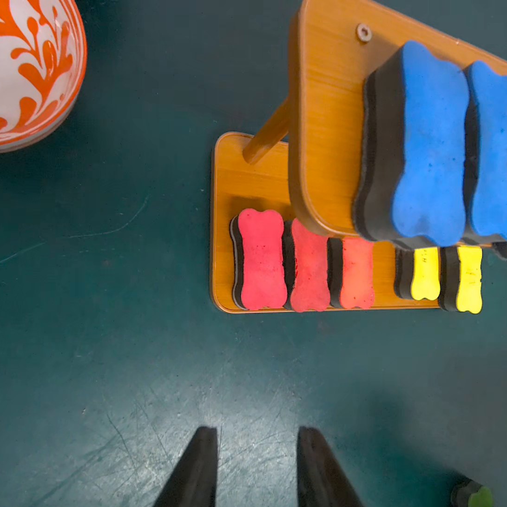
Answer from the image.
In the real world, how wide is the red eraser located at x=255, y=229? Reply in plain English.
Somewhere near 3.6 cm.
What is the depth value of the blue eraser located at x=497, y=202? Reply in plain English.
I'd say 12.8 cm.
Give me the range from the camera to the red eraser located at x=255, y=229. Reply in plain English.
Its depth is about 23.3 cm.
